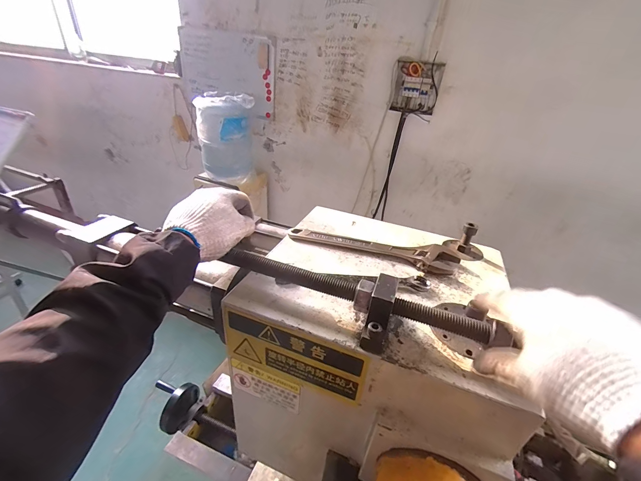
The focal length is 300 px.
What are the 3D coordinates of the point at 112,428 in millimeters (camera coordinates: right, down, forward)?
(-994, 894, 1423)

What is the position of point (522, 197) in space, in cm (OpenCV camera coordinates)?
(95.3, -20.1, 141.0)

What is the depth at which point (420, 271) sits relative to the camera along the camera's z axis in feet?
1.560

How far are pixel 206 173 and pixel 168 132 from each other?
1.946ft

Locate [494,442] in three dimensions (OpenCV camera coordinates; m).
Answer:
(0.193, 0.223, 0.330)

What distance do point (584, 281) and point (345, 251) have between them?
1490 mm

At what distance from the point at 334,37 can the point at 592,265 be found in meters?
1.606

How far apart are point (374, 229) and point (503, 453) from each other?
0.386 meters

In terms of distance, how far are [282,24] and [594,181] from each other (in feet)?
5.282

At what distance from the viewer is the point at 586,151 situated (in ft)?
4.149

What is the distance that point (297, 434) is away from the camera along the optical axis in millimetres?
481

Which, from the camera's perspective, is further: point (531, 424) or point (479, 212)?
point (479, 212)

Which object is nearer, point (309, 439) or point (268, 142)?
point (309, 439)

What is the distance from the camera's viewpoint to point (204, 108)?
1434 mm

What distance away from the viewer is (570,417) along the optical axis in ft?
0.761

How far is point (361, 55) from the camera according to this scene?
1423 mm

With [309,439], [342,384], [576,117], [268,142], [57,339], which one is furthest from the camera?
[268,142]

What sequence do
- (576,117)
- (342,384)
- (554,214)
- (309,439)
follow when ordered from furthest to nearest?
(554,214) → (576,117) → (309,439) → (342,384)

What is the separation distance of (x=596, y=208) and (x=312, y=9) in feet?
5.167

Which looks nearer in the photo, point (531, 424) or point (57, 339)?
point (57, 339)

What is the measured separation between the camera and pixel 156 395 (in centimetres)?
153.8

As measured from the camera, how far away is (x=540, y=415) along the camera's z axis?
0.297 m

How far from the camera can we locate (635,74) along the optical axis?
112.3cm
